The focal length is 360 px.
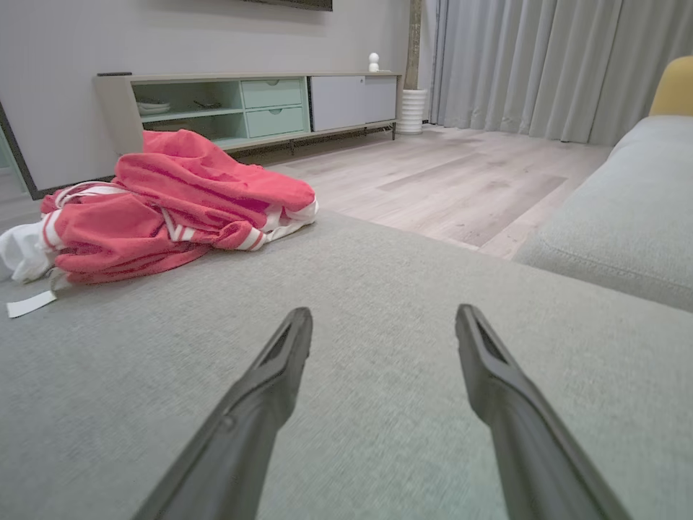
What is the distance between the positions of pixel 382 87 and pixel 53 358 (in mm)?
2878

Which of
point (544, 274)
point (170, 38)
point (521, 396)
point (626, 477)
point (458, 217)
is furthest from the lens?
point (170, 38)

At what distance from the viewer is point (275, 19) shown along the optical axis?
93.41 inches

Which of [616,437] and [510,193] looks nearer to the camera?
[616,437]

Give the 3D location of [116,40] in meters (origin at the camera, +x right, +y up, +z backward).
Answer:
(-1.094, 1.044, -1.831)

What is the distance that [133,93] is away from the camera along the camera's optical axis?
1.651m

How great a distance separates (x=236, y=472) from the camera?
0.199ft

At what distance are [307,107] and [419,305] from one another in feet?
7.528

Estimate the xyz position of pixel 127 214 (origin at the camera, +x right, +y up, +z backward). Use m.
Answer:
(-0.190, 0.039, -0.329)

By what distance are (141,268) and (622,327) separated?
392 millimetres

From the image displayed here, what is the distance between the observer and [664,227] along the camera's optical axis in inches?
17.41

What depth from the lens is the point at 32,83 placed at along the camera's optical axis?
1658 mm

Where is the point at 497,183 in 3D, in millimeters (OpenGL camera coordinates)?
(819, 414, -1897)

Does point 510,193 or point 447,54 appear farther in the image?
point 447,54

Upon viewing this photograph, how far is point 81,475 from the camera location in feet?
0.553

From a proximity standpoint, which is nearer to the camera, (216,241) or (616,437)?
(616,437)

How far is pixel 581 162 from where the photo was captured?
2303 millimetres

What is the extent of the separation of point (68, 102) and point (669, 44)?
148.68 inches

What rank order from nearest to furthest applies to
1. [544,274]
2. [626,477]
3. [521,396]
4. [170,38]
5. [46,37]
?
[521,396] < [626,477] < [544,274] < [46,37] < [170,38]

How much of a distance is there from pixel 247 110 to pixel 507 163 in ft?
5.275

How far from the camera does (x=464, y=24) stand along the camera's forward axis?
10.983 feet

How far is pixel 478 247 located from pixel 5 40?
6.796 feet

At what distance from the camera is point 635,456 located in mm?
144
